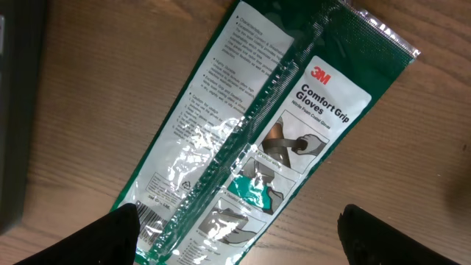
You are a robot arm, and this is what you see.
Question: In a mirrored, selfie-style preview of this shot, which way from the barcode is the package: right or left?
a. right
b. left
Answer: b. left

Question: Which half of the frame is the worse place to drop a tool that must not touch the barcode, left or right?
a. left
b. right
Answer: a. left

